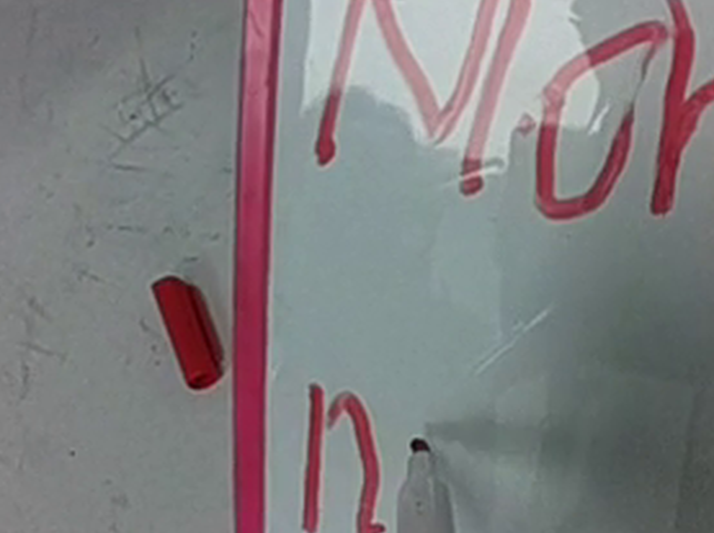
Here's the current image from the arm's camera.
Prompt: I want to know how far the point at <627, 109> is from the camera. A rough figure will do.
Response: ~0.12m

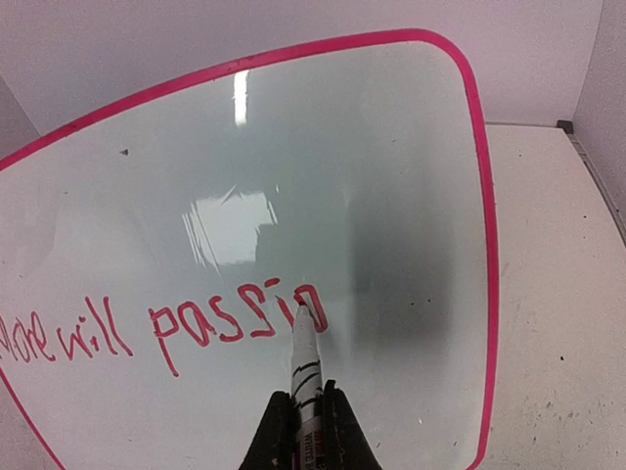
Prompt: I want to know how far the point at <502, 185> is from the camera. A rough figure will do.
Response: ~0.37m

